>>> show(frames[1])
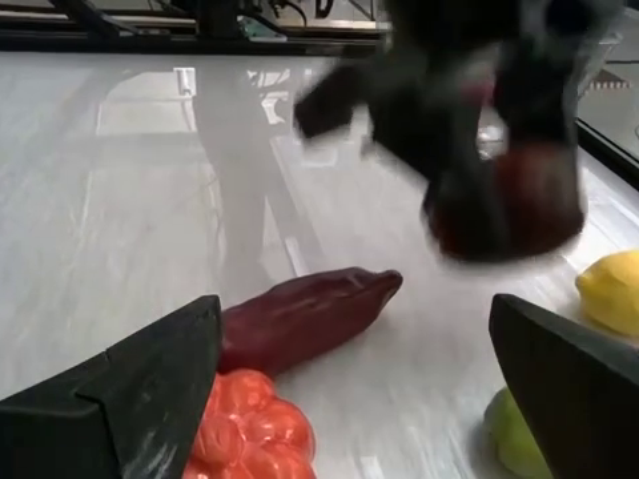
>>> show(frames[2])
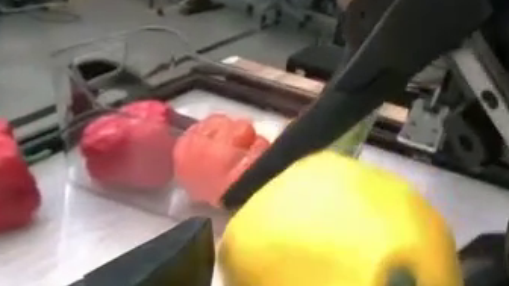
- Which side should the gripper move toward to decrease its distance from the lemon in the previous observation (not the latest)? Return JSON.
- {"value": "right"}
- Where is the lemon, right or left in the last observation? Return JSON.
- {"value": "right"}
